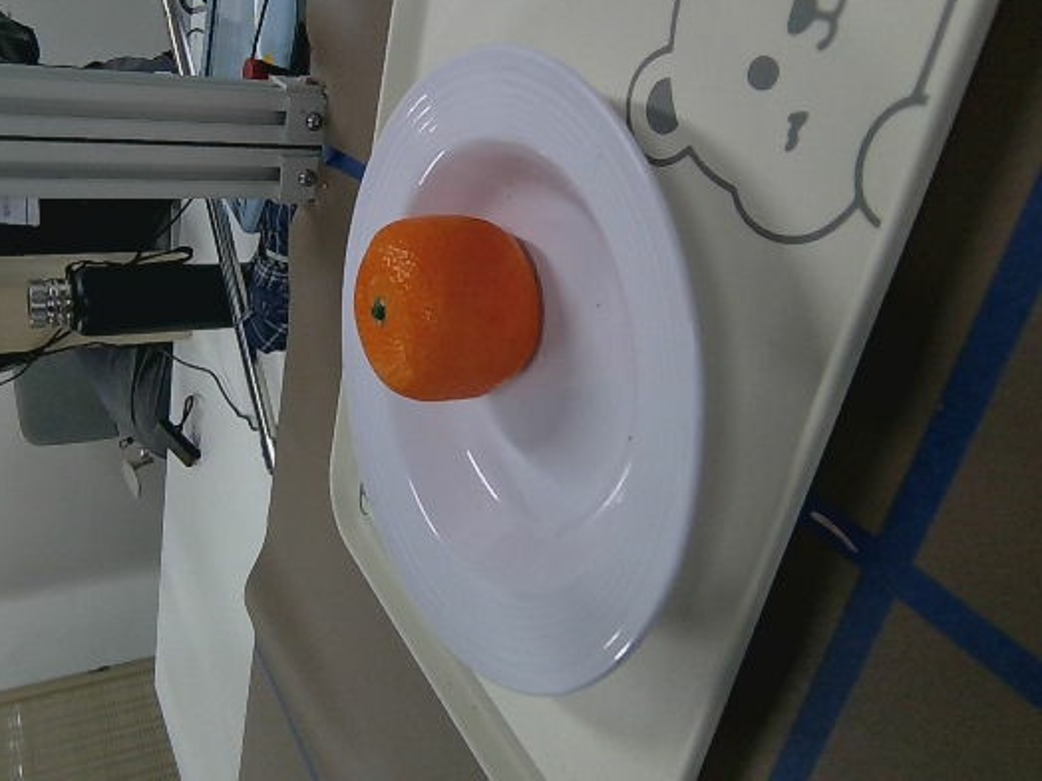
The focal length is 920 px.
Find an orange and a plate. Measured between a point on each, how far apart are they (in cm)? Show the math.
Orange: at (448, 299), depth ~ 31.9 cm
Plate: at (531, 503), depth ~ 35.7 cm
Difference across the image ~ 8.6 cm
Depth difference = 35.7 - 31.9 = 3.8 cm
Distance = sqrt(difference across the image**2 + depth difference**2) = sqrt(8.6**2 + 3.8**2) = 9.4 cm
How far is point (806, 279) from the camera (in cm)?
23.9
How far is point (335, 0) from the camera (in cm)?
49.9
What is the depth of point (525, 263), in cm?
34.0
